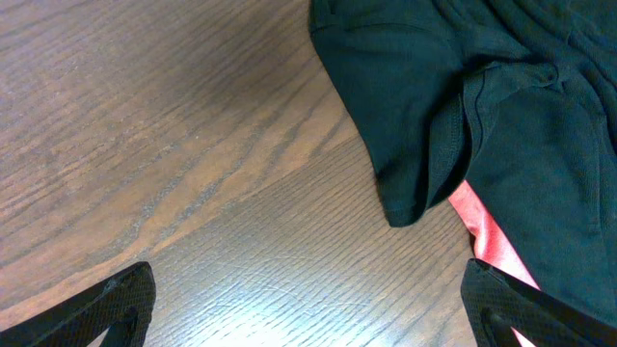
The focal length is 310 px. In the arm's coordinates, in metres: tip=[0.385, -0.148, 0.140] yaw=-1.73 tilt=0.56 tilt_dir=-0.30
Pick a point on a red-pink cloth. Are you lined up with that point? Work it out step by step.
Red-pink cloth: pixel (494, 250)
Spot straight below the gripper: (289, 241)
Offset right in the image ~ 0.164 m
Offset up in the image ~ -0.008 m
Image right, in the arm's axes = (cos(yaw), sin(yaw)) = (cos(-1.73), sin(-1.73)) = (-0.159, -0.987)
Image up, in the arm's axes = (-sin(yaw), cos(yaw)) = (0.987, -0.159)
Move = offset right * image right + offset up * image up = 0.164 * (-0.159, -0.987) + (-0.008) * (0.987, -0.159) = (-0.034, -0.161) m
New position = tip + move = (0.385, -0.148) + (-0.034, -0.161) = (0.351, -0.309) m
Distance to move = sqrt((-0.034)**2 + (-0.161)**2) = 0.165 m
Lined up (within 0.02 m)? 0.165 >= 0.02, so no
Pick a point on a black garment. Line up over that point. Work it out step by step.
Black garment: pixel (474, 80)
Spot straight below the gripper: (289, 241)
Offset right in the image ~ 0.138 m
Offset up in the image ~ 0.121 m
Image right, in the arm's axes = (cos(yaw), sin(yaw)) = (cos(-1.73), sin(-1.73)) = (-0.159, -0.987)
Image up, in the arm's axes = (-sin(yaw), cos(yaw)) = (0.987, -0.159)
Move = offset right * image right + offset up * image up = 0.138 * (-0.159, -0.987) + 0.121 * (0.987, -0.159) = (0.097, -0.155) m
New position = tip + move = (0.385, -0.148) + (0.097, -0.155) = (0.482, -0.303) m
Distance to move = sqrt(0.097**2 + (-0.155)**2) = 0.183 m
Already lined up (within 0.02 m)? 0.183 >= 0.02, so no
